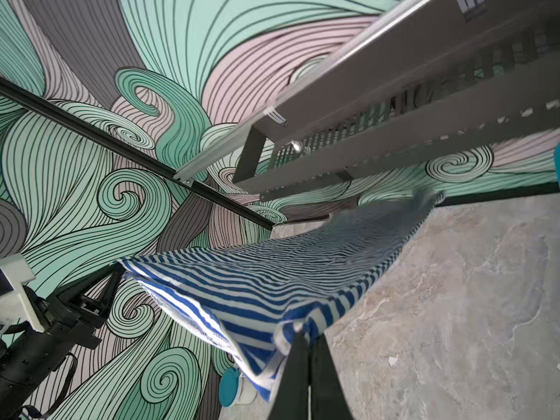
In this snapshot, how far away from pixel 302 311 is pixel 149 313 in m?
0.819

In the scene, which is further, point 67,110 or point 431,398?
point 67,110

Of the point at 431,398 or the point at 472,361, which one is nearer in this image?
the point at 472,361

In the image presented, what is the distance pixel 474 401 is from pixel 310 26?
56.8 cm

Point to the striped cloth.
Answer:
(271, 285)

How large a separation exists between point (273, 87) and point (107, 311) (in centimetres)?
42.4

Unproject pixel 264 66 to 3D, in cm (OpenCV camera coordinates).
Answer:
(-2.1, -20.8, 37.4)

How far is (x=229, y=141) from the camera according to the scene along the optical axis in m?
0.524

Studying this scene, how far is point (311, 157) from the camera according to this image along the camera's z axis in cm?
26.2

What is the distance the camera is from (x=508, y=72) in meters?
0.127

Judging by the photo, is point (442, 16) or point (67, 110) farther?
point (67, 110)

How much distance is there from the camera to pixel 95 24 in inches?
16.03

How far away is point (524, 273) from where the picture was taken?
13.83 inches

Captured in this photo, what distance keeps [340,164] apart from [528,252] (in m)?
0.380

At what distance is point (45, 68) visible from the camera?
551 mm

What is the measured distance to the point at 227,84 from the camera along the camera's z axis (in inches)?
16.96

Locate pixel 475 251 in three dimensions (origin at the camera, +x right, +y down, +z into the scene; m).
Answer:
(0.372, 0.073, 0.417)

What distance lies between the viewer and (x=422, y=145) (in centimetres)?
19.7
